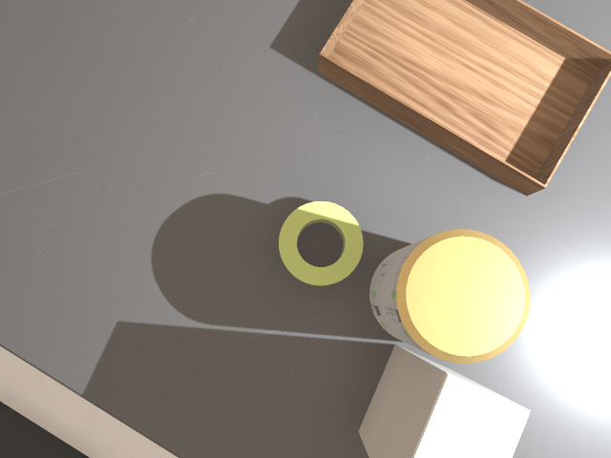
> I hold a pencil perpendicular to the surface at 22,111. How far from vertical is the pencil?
0 degrees
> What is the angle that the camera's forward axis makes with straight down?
6 degrees
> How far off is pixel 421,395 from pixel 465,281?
0.06 m
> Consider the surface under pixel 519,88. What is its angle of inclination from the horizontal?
0 degrees
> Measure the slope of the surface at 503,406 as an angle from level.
1 degree
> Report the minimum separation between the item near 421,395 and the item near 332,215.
0.06 m
